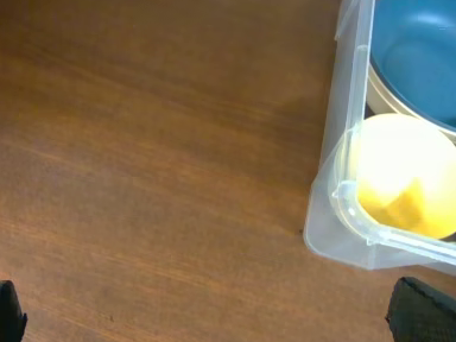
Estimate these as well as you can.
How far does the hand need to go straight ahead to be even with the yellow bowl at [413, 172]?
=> Around 26.9 cm.
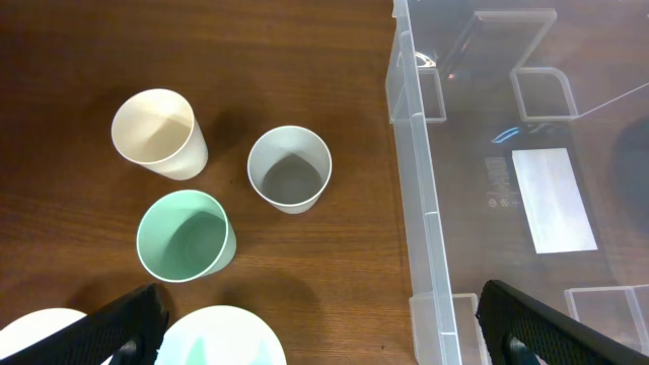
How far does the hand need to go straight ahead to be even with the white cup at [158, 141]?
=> Around 27.2 cm.
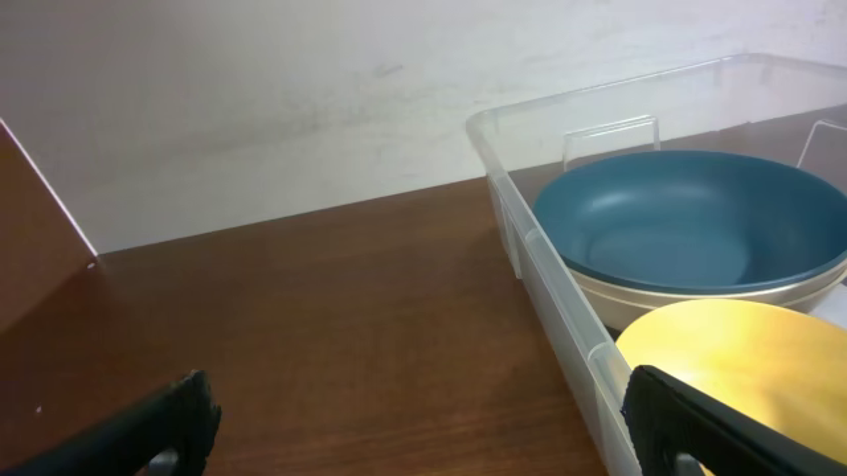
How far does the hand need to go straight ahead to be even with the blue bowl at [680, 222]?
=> Around 26.9 cm.
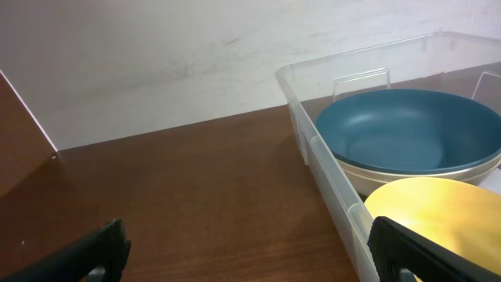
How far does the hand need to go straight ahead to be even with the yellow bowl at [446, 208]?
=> Around 10.8 cm.
